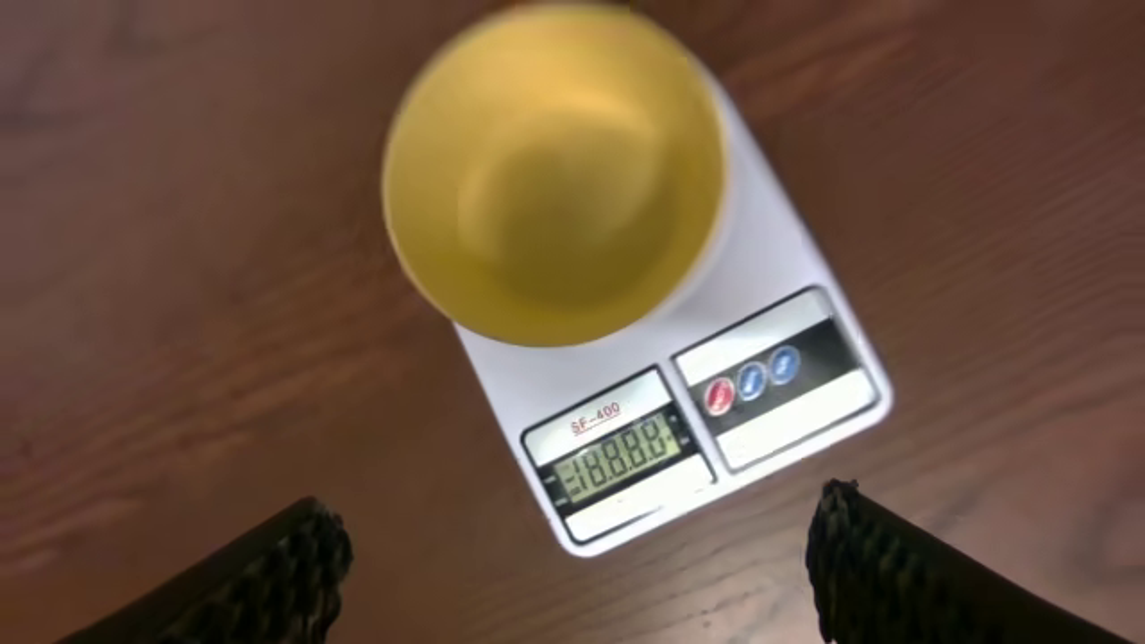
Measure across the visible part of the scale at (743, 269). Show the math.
Physical size ≈ 15.4 cm
Opposite edges: (493, 406), (811, 238)
Size in the image = √((811 − 493)² + (406 − 238)²) = 360 px
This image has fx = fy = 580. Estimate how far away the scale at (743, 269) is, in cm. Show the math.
Distance = focal length × physical size / size in the image = 580 × 15.4 / 360 = 24.8 cm
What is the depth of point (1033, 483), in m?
0.236
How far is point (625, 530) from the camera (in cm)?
24.9
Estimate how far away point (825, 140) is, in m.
0.265
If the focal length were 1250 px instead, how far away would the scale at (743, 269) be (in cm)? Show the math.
Distance = focal length × physical size / size in the image = 1250 × 15.4 / 360 = 53.5 cm
